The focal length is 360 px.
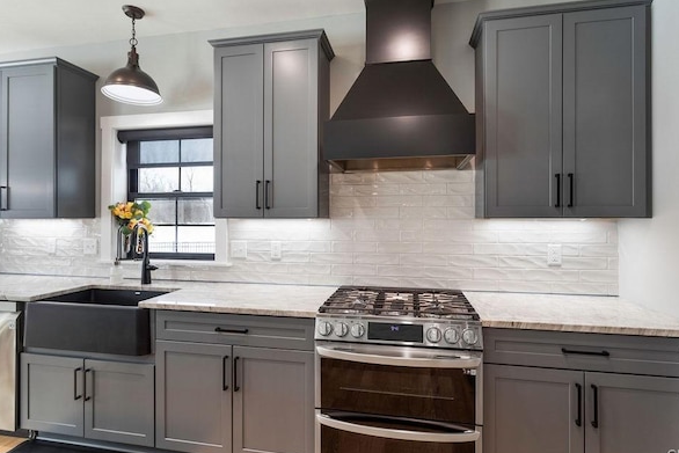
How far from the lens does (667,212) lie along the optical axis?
1738mm

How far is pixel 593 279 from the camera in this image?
2.23 metres

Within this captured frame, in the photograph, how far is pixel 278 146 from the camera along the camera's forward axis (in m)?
2.29

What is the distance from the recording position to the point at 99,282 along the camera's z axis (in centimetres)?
271

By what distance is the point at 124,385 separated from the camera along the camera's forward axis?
6.89 ft

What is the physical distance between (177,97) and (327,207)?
4.86ft

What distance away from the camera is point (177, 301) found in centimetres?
205

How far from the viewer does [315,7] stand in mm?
2440

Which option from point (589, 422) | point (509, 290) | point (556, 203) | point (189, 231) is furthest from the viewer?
point (189, 231)

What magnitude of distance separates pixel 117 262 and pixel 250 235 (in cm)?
116

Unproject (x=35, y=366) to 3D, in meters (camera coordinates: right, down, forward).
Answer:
(-1.85, 0.85, 2.22)

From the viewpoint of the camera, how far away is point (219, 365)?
6.52ft

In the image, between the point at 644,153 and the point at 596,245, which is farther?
the point at 596,245

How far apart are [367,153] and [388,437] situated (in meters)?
1.41

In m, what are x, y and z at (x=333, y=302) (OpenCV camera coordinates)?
(-0.03, 0.42, 2.00)

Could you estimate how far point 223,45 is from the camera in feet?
7.73

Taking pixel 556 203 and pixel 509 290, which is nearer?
pixel 556 203

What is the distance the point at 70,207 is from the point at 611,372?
3.53 metres

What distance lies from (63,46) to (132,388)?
2.85 metres

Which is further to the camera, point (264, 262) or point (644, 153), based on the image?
point (264, 262)

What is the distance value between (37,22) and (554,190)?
369cm

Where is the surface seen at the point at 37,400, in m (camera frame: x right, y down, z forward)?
(-1.84, 1.06, 2.22)

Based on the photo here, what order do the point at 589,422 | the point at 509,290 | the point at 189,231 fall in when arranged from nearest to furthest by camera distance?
the point at 589,422
the point at 509,290
the point at 189,231
